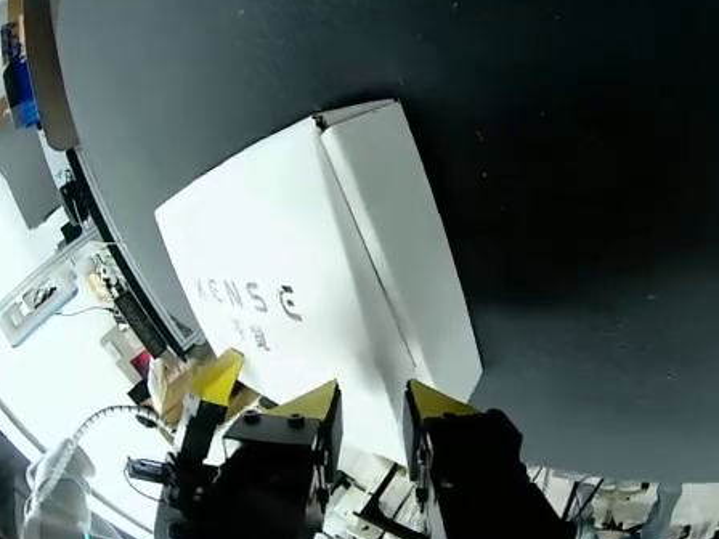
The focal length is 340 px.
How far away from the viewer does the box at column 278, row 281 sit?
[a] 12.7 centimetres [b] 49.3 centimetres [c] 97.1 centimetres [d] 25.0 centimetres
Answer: a
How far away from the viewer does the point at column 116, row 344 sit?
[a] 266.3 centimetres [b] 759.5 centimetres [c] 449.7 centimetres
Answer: a
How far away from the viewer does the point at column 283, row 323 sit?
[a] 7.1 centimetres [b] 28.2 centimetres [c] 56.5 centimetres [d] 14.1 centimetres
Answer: d
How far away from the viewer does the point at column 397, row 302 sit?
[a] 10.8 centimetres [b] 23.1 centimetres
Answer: a
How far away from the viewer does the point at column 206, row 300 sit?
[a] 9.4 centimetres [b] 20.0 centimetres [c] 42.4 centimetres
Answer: b
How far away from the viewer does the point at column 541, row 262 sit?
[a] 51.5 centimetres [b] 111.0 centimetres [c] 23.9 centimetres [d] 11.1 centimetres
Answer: d
